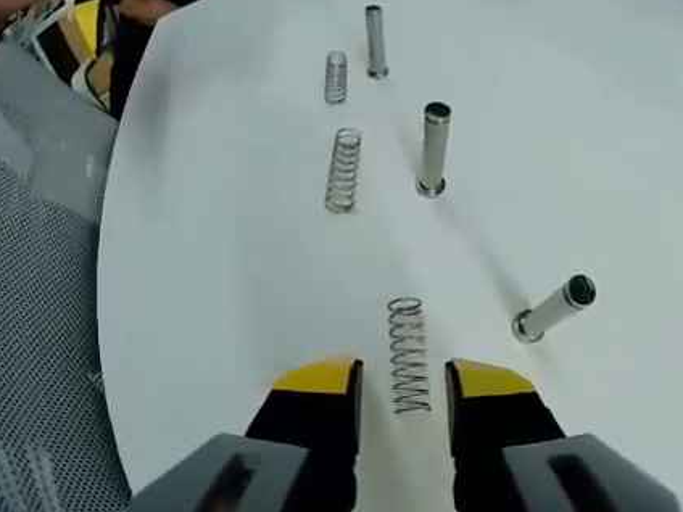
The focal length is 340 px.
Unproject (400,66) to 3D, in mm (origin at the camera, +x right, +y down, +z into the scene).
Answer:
(44, -154, 245)

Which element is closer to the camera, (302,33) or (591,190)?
(591,190)

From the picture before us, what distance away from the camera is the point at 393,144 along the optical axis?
0.20 m

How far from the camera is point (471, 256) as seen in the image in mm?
162

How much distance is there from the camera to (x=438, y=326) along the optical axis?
0.15 meters

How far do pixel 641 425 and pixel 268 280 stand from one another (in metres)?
0.21

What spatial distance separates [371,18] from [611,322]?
248 mm

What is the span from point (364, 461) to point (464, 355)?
65 millimetres

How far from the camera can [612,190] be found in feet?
0.55

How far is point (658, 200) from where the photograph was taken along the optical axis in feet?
0.52

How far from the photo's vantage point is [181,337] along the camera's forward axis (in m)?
0.16

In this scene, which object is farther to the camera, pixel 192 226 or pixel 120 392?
pixel 192 226

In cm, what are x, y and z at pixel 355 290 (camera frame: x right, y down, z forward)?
(0.6, 1.7, 16.4)

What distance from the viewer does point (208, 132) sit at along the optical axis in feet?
0.78

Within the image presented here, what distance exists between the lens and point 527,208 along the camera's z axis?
170mm

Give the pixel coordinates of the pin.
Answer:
[553, 309]

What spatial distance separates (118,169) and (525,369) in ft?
1.04

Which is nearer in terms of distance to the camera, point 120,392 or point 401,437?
point 401,437
